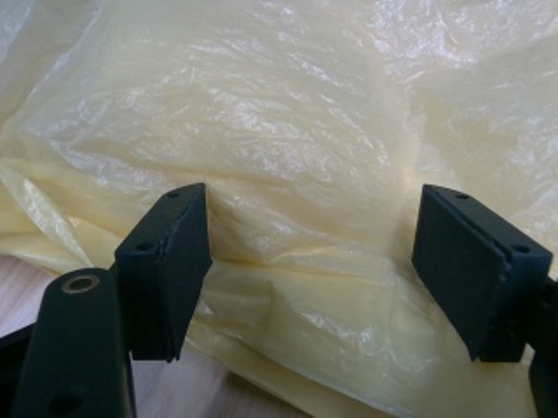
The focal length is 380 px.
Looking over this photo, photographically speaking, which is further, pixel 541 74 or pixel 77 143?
pixel 541 74

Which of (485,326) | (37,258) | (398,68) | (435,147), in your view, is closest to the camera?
(485,326)

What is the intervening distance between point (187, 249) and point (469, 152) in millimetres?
100

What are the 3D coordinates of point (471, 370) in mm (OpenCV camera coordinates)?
(44, 37, 85)

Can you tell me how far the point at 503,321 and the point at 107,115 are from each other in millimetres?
122

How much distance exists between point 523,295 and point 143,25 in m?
0.162

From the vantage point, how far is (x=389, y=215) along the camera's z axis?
0.109 metres

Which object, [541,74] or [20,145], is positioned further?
[541,74]

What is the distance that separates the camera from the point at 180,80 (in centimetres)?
13.2

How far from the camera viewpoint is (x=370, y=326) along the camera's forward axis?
0.090m

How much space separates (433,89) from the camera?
5.70 inches

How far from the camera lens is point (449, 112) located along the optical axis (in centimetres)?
13.7

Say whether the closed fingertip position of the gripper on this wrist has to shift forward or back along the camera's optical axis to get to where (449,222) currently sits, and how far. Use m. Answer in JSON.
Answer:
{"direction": "back", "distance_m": 0.026}

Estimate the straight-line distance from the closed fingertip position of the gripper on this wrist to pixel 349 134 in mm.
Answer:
36

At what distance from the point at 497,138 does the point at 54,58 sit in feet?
0.558

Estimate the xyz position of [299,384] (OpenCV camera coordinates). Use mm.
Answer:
(5, 42, 90)

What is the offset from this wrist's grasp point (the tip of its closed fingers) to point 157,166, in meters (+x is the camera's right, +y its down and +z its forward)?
(-0.048, -0.021, 0.003)

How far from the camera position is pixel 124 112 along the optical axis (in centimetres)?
12.2

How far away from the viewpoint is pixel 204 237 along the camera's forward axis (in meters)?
0.097

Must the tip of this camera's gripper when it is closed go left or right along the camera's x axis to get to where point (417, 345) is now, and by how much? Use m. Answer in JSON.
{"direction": "right", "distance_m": 0.022}

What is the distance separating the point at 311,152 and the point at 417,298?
50 millimetres

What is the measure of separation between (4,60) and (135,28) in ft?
0.162

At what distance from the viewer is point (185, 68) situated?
0.448 feet

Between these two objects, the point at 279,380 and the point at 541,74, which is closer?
the point at 279,380

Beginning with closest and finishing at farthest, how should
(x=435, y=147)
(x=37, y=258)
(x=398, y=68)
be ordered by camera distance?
(x=37, y=258)
(x=435, y=147)
(x=398, y=68)

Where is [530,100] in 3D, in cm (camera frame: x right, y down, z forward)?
(9.5, -4.1, 14.1)

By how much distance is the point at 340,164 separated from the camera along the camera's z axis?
0.368ft
